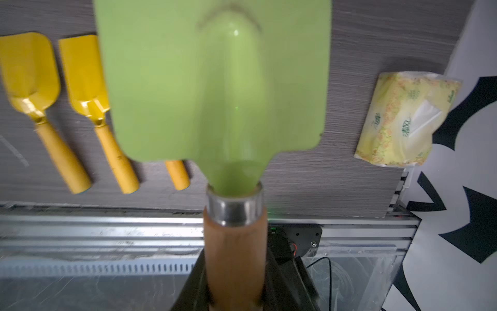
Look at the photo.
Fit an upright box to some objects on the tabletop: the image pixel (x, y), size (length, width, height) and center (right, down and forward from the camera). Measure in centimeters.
- yellow tissue pack: [406, 108]; [12.2, 9.5, 4.8]; [23.3, -4.9, 27.3] cm

